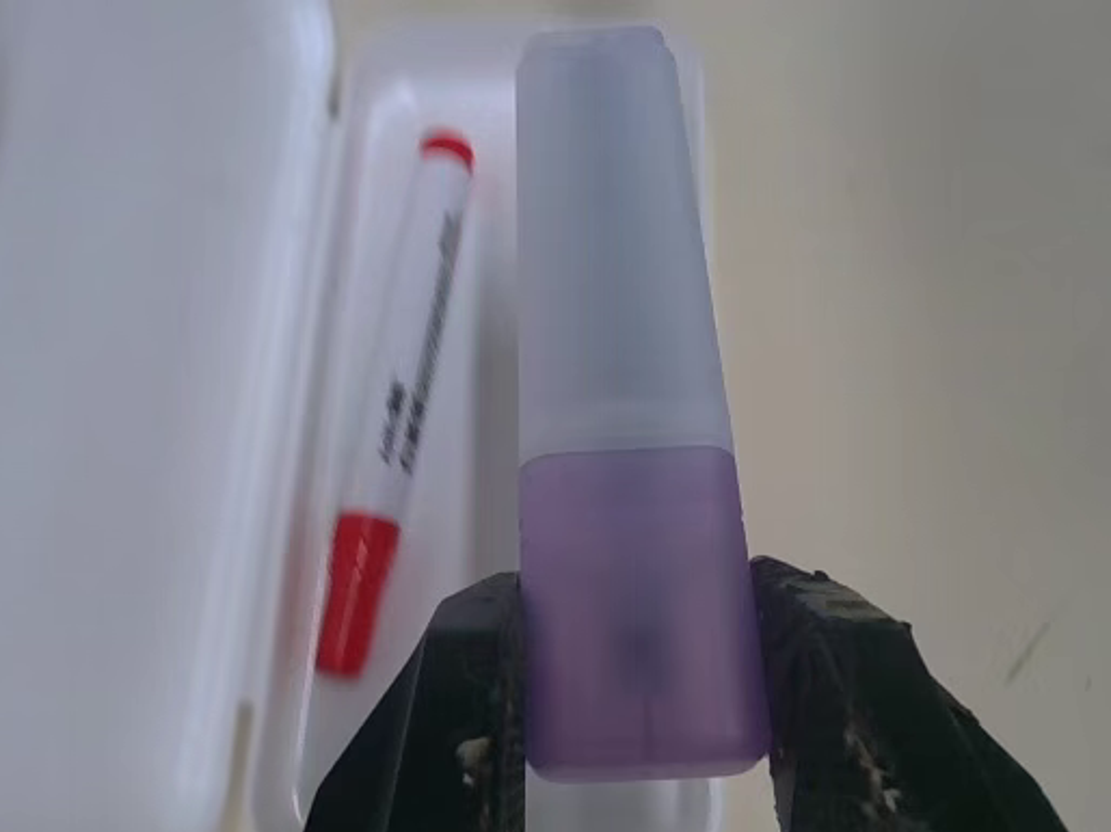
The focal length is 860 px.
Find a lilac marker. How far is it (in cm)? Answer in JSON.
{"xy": [645, 679], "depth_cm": 8.7}
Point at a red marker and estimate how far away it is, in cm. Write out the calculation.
Pixel: (429, 236)
Opposite edges: (372, 399), (425, 411)
Size in pixels = sqrt((425 - 372)**2 + (411 - 399)**2) = 54 px
True size ~ 1.2 cm
Depth = focal length * true size / size in pixels = 860 * 1.2 / 54 = 19.1 cm
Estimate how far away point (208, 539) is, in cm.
18.6
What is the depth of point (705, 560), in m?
0.09
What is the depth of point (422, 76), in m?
0.22
